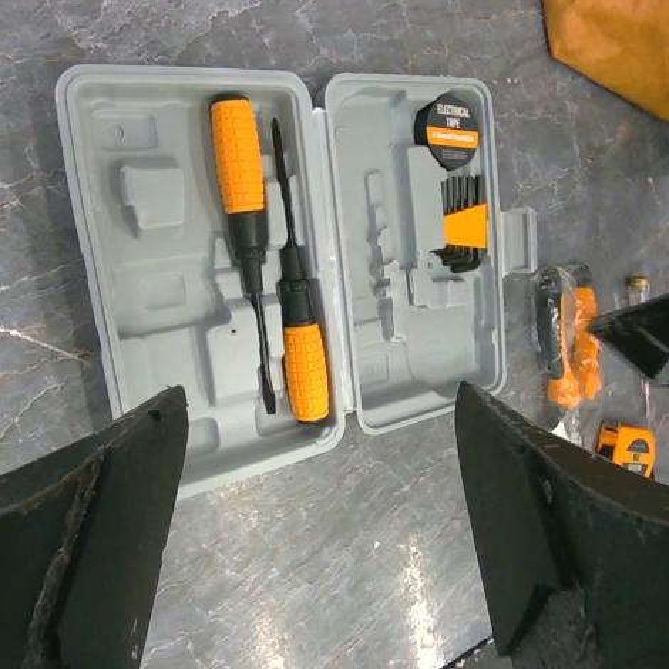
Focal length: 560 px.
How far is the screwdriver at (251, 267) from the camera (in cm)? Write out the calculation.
Actual size ~ 16.1 cm
Opposite edges: (230, 97), (269, 413)
Size in the image = sqrt((269 - 230)**2 + (413 - 97)**2) = 318 px
Distance from the camera = focal length * actual size / size in the image = 560 * 16.1 / 318 = 28.4 cm
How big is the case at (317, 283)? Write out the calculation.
Actual size ~ 19.1 cm
Opposite edges: (276, 71), (345, 427)
Size in the image = sqrt((345 - 276)**2 + (427 - 71)**2) = 363 px
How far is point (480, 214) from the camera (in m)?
0.36
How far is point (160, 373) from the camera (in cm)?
26.9
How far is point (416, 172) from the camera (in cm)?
33.0
